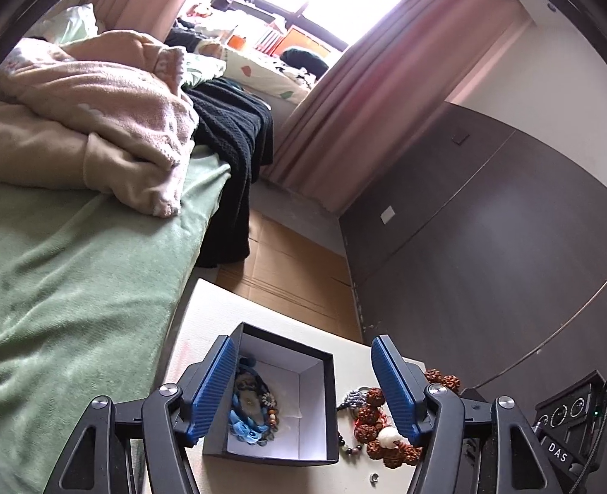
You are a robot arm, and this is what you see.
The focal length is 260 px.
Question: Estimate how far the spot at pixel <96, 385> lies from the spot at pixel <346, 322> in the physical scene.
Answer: Roughly 104.2cm.

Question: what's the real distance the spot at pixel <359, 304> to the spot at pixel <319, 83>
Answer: Roughly 116.8cm.

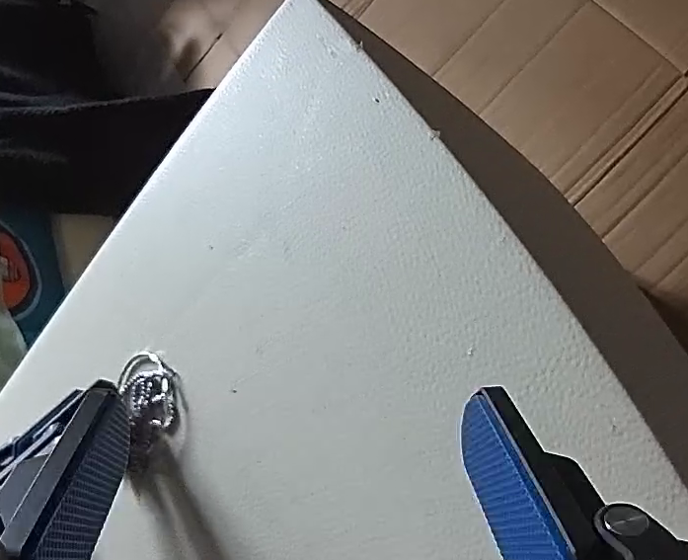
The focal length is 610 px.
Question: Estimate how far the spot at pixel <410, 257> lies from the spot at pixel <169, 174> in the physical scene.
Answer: Roughly 14.8cm.

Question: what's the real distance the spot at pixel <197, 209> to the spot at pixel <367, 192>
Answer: Roughly 9.6cm.

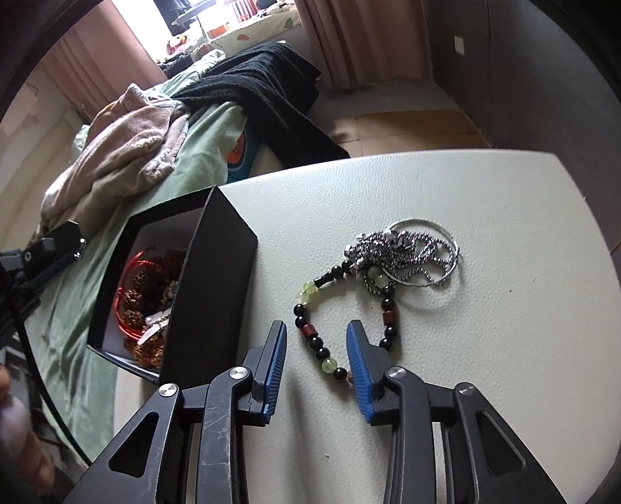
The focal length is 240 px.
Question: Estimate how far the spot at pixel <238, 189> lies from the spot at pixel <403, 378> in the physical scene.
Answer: Roughly 20.9cm.

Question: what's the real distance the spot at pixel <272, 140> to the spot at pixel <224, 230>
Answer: Roughly 52.9cm.

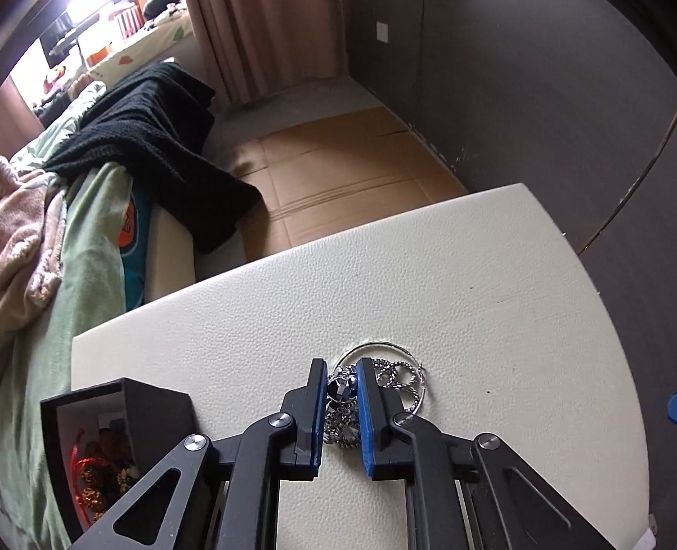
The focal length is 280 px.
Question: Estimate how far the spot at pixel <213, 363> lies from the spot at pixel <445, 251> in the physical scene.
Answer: Roughly 16.0cm.

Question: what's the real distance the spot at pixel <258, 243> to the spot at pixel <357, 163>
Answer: Roughly 41.3cm.

